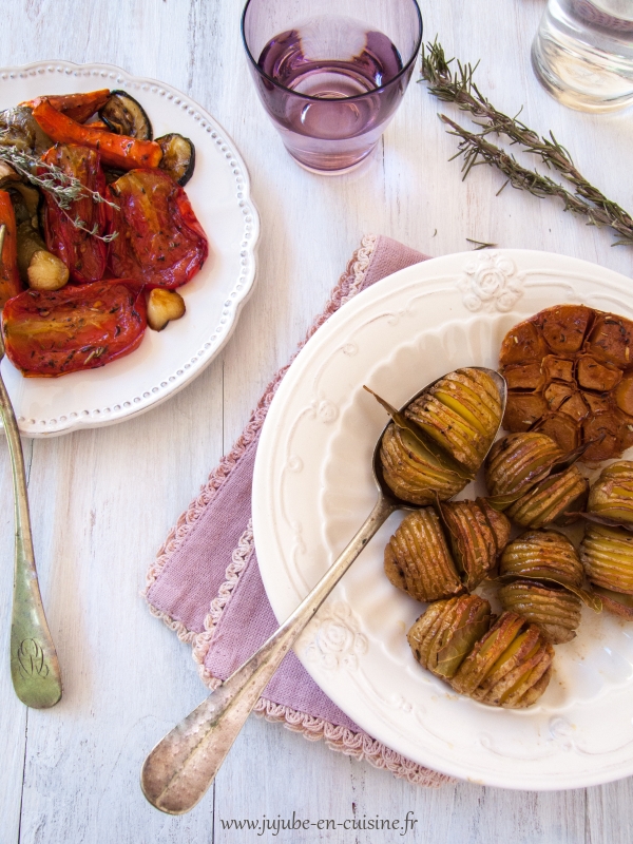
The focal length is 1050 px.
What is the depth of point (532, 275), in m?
0.513
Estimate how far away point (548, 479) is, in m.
0.489
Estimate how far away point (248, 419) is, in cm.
55.4
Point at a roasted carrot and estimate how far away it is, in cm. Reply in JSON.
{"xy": [97, 139], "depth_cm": 54.3}
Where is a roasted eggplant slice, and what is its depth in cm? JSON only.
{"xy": [177, 157], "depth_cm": 55.3}
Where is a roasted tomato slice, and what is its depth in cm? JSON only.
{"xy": [84, 209], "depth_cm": 53.0}
